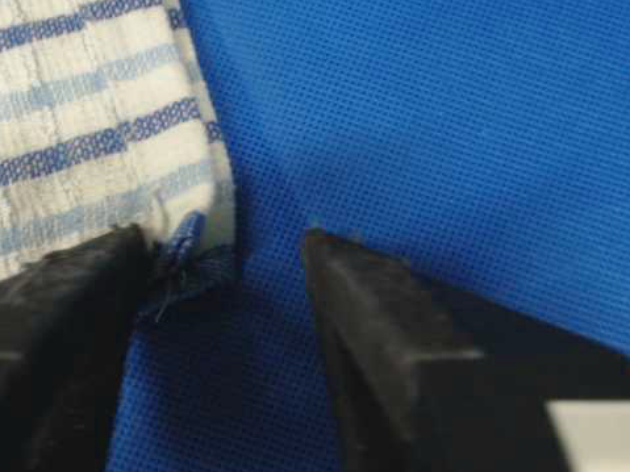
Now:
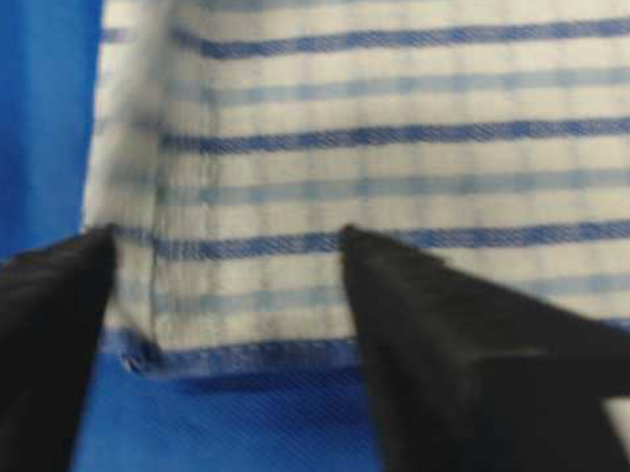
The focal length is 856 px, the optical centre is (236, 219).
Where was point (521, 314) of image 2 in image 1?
on the gripper
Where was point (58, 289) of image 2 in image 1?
on the gripper
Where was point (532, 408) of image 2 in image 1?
on the gripper
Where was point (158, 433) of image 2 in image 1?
out of view
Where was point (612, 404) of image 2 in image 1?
on the gripper
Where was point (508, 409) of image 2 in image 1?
on the gripper
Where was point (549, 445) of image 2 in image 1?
on the gripper
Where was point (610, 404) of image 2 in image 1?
on the gripper
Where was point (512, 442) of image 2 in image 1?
on the gripper
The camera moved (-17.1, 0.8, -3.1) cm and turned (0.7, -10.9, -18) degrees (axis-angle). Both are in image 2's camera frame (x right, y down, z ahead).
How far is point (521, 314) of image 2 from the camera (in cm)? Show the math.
In image 1: it moves with the camera, so can't triangulate
Depth ~ 10.1 cm
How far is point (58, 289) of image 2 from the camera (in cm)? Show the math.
In image 1: it moves with the camera, so can't triangulate
Depth ~ 11.9 cm
